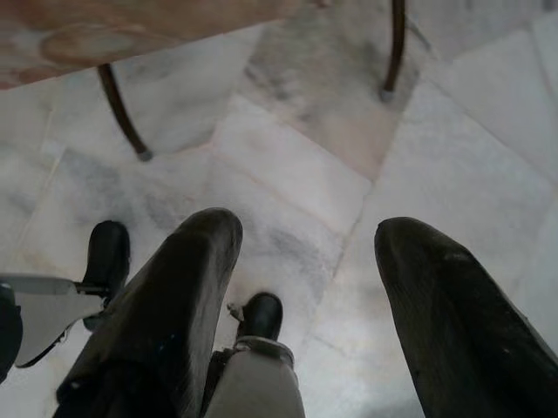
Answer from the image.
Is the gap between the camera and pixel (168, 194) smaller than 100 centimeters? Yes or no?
yes
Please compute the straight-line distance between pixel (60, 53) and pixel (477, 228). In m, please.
0.701 meters
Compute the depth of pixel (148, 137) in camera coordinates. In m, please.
0.651 meters
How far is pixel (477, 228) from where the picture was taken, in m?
0.653 meters
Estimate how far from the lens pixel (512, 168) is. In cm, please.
66.3 centimeters
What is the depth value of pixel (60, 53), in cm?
37.8 centimeters
